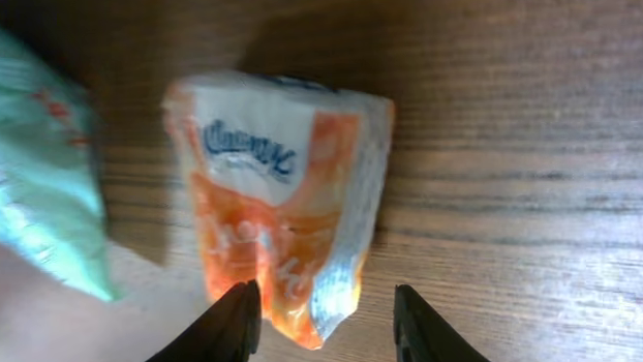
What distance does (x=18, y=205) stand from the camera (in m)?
0.112

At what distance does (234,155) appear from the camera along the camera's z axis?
8.3 cm

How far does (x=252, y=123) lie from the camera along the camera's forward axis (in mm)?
78

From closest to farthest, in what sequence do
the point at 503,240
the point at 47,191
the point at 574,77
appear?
1. the point at 574,77
2. the point at 503,240
3. the point at 47,191

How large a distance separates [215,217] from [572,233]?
96 mm

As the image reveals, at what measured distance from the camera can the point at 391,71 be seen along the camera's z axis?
86 mm

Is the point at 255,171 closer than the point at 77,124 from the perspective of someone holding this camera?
Yes

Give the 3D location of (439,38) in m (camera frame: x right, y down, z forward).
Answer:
(0.028, -0.034, 0.080)

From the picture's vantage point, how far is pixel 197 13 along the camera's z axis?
0.097 meters

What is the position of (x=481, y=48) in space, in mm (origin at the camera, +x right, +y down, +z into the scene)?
(37, -31, 78)

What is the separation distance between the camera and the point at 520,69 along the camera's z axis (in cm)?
7.7

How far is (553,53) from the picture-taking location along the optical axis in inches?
2.91

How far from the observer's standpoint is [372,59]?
0.087 meters

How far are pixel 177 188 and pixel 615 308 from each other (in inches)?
5.83

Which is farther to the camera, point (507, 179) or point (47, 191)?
point (47, 191)

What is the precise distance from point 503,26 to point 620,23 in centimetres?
2.1

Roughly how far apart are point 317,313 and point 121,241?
11.7 centimetres

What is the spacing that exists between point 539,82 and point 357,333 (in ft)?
0.350

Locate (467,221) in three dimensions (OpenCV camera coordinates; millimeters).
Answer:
(42, 12, 97)

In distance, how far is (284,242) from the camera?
0.088 meters

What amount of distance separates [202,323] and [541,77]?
3.64 inches

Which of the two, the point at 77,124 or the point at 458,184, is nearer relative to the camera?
the point at 458,184

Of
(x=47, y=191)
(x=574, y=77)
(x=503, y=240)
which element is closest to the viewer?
(x=574, y=77)
